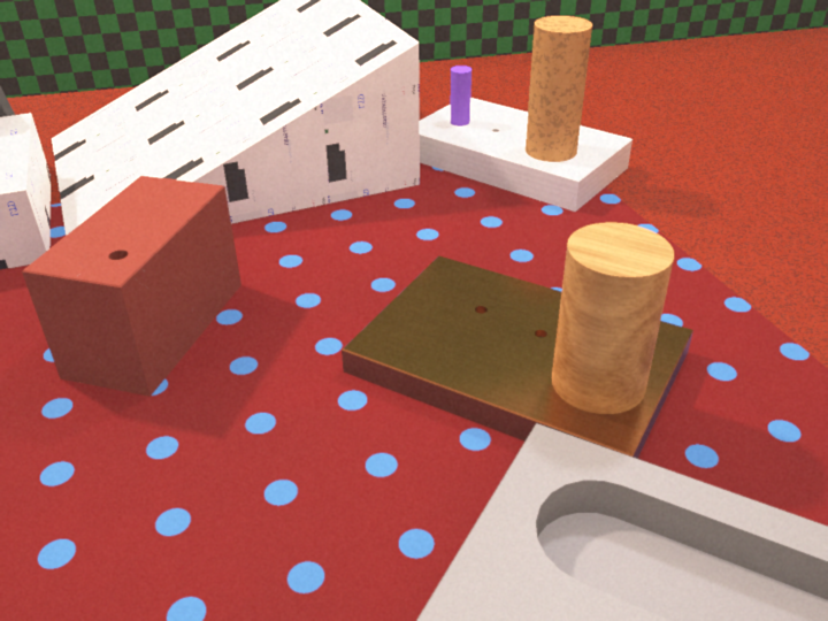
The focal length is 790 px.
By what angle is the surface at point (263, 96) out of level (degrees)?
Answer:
23
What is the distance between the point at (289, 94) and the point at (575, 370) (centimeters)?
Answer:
23
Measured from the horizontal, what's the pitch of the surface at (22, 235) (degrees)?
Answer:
90
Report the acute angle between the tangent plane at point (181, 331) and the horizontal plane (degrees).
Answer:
90
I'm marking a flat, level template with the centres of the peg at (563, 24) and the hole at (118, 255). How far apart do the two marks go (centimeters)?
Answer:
24
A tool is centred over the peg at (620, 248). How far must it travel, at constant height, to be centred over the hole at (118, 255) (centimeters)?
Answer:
17
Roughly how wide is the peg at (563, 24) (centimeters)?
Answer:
3
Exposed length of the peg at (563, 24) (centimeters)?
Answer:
7
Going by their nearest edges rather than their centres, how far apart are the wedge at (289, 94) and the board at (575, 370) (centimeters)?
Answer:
9
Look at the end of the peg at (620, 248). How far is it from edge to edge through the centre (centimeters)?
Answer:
3
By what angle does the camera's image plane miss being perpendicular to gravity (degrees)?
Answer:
54
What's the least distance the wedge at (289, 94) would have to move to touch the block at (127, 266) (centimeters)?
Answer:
3
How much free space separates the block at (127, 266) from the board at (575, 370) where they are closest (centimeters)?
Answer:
6
